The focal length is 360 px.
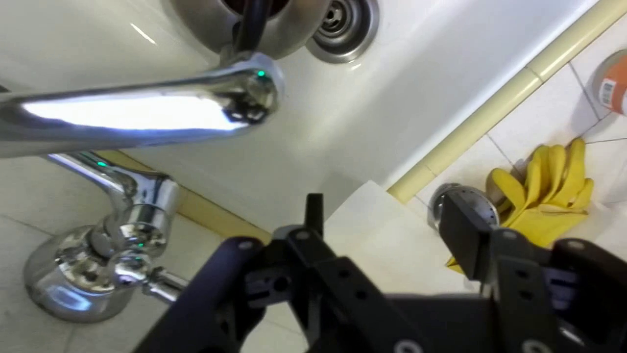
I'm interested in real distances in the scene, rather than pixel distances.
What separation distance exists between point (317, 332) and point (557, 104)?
43.3 centimetres

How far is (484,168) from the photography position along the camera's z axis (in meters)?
0.44

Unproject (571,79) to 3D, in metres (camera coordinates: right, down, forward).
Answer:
(0.282, -0.109, 0.397)

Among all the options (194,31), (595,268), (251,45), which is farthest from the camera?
(194,31)

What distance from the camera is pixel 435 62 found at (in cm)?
47.4

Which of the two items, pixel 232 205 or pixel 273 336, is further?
pixel 232 205

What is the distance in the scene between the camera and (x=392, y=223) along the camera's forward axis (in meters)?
0.45

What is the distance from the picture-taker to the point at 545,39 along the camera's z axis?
1.290 ft

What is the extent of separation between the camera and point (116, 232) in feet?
0.64

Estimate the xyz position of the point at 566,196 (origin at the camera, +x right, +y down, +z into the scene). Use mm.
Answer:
(304, 23, 438)

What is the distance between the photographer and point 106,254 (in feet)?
0.77

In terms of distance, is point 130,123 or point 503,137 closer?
point 130,123

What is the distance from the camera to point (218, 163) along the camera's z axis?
550 mm

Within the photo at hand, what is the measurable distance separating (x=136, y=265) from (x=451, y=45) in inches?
17.60

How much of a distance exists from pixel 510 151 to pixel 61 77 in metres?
0.56

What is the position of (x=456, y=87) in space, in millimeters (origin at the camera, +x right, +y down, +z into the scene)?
(170, -110, 437)

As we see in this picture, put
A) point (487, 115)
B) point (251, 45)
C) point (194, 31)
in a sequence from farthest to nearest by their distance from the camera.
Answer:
point (487, 115), point (194, 31), point (251, 45)

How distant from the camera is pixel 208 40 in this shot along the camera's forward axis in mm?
378

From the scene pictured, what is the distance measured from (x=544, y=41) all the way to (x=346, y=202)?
0.921ft

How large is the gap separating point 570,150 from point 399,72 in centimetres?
23.4

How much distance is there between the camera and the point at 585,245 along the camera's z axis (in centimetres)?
11.4

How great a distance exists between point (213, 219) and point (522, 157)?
1.240 feet

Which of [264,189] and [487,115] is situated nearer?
[487,115]
